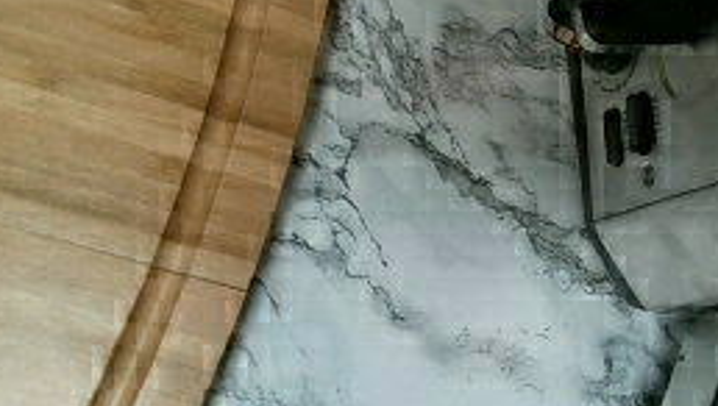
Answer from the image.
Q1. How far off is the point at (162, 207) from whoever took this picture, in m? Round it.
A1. 0.24 metres

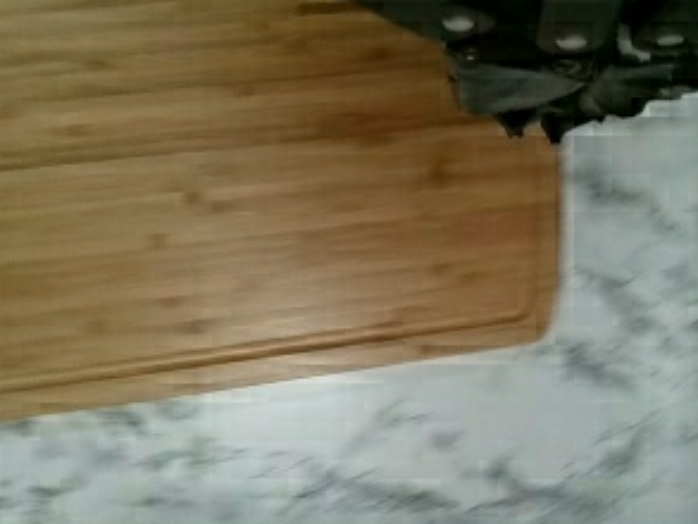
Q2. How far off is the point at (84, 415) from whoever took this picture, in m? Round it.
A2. 0.43 metres

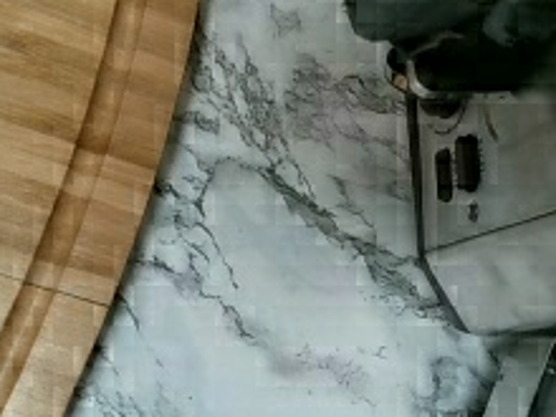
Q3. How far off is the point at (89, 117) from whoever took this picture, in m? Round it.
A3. 0.25 metres

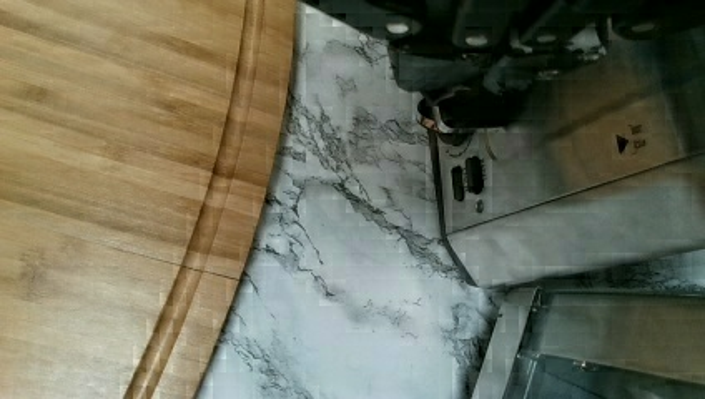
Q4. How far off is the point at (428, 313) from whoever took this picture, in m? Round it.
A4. 0.27 metres

